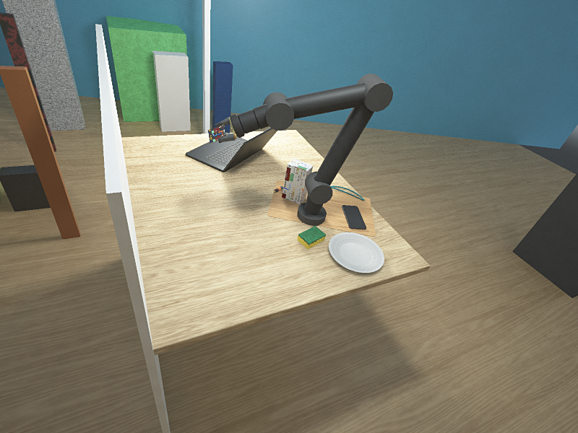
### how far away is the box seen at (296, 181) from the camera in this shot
Around 1.27 m.

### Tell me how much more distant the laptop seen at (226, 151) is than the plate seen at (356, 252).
Around 0.41 m.

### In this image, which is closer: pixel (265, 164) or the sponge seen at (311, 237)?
The sponge seen at (311, 237).

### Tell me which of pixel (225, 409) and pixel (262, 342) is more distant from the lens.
Pixel (262, 342).

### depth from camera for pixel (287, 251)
Around 1.10 m.

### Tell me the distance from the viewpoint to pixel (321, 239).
Around 1.16 m.

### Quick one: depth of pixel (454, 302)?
Around 2.10 m.

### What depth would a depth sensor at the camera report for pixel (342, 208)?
Around 1.34 m.

